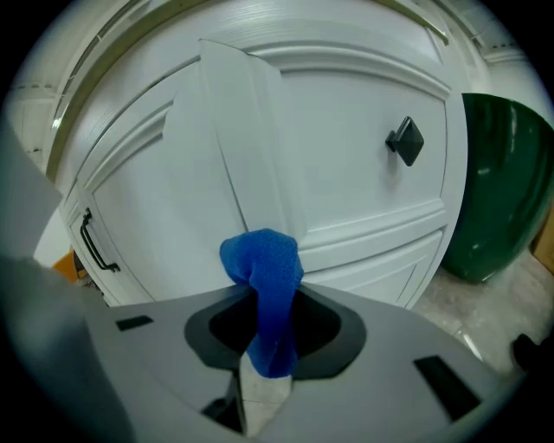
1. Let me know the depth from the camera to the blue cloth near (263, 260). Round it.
9 cm
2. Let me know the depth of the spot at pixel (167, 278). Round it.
15 cm
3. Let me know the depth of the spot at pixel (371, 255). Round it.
15 cm
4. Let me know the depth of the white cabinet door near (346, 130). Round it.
9 cm
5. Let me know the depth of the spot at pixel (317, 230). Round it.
13 cm
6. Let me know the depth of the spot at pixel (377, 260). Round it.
16 cm
